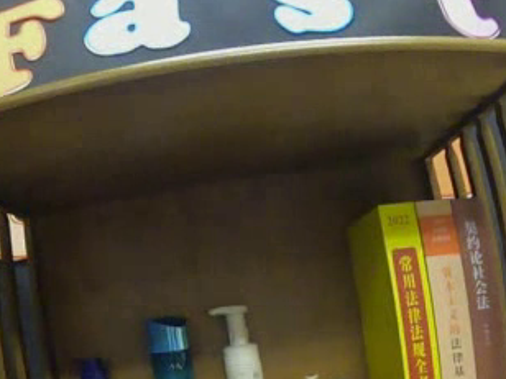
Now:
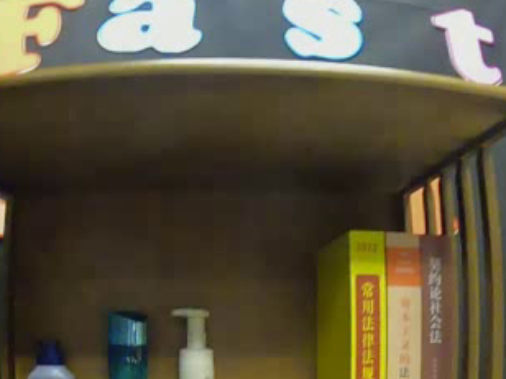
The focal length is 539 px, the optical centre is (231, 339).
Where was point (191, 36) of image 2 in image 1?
[180, 29]
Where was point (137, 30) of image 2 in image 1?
[124, 31]
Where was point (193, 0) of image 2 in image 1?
out of view
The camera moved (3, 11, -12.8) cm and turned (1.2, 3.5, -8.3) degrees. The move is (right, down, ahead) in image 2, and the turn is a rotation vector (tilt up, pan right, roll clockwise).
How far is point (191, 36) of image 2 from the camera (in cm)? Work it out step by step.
Match in image 1: (180, 29)
Lens distortion: too large to triangulate
Depth by eye ≈ 99.5 cm
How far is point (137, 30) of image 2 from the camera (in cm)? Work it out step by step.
Match in image 1: (124, 31)
Lens distortion: too large to triangulate
Depth by eye ≈ 98.2 cm
